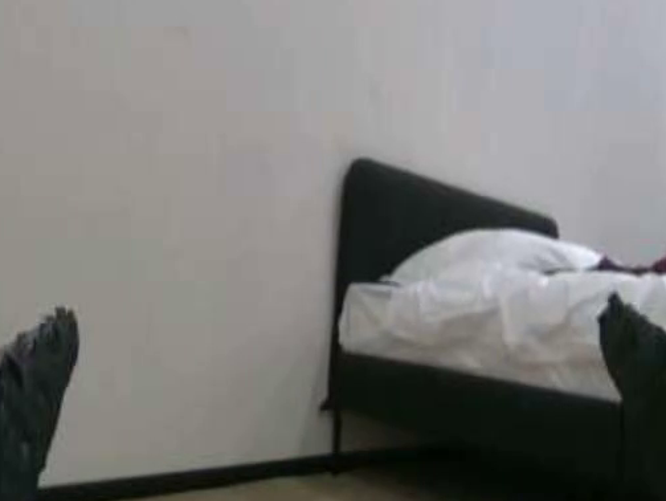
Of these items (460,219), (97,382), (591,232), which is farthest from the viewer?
(591,232)

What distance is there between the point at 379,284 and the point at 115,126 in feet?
3.12

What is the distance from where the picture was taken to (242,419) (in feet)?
6.42

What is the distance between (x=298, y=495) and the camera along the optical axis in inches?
74.88

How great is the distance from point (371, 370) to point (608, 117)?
2.16 metres

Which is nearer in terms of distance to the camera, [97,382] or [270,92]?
[97,382]

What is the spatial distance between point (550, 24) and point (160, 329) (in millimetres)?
2241

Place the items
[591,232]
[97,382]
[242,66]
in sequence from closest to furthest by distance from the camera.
[97,382] → [242,66] → [591,232]

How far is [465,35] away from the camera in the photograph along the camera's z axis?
272.4 centimetres

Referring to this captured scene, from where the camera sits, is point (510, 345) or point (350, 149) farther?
point (350, 149)

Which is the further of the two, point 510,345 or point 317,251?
point 317,251

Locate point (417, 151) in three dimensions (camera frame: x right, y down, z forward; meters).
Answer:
(0.314, -0.275, 2.527)

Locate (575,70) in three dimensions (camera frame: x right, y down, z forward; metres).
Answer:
(1.176, -0.649, 3.331)

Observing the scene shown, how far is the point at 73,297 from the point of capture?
63.42 inches

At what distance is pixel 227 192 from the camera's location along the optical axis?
1.94 meters

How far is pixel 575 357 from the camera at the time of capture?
161.2 centimetres

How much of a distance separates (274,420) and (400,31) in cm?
116.6

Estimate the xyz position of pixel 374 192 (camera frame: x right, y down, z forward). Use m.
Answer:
(0.137, -0.146, 2.303)

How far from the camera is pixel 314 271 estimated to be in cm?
217.3

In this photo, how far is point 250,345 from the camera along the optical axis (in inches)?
78.41

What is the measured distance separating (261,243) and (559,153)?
71.50 inches

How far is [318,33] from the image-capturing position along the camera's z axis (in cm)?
218.2

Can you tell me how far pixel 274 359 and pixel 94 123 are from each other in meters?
0.77
